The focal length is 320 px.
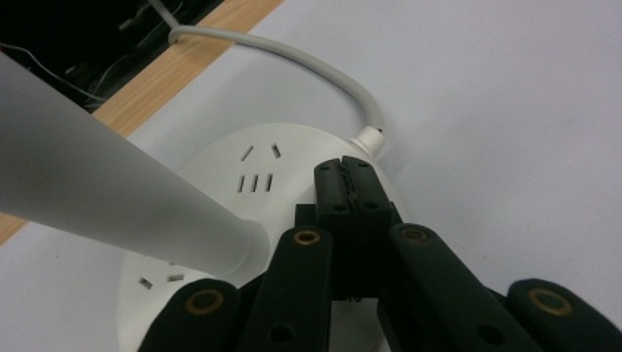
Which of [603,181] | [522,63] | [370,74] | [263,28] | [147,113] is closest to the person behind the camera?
[603,181]

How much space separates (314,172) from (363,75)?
0.095 m

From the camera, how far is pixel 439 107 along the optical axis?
0.486 ft

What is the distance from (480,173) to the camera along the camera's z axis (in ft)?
0.423

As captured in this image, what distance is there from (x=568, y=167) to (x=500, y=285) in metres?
0.052

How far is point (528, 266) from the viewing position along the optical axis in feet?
0.361

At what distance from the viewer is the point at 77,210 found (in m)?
0.061

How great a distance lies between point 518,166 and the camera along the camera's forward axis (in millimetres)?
125

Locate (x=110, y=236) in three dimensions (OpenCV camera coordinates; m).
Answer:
(-0.045, 0.013, 0.070)

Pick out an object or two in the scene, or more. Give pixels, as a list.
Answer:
- white cord (311, 63)

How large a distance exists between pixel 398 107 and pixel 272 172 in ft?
0.237

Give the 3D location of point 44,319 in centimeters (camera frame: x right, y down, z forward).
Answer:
(-14.8, 7.9, 17.6)

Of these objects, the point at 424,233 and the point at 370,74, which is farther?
the point at 370,74

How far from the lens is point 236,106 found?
19.7 centimetres

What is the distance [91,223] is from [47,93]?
0.026m

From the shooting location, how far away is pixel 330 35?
195 mm

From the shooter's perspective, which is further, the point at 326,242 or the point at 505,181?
the point at 505,181

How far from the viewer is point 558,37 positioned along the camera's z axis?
14.3 cm
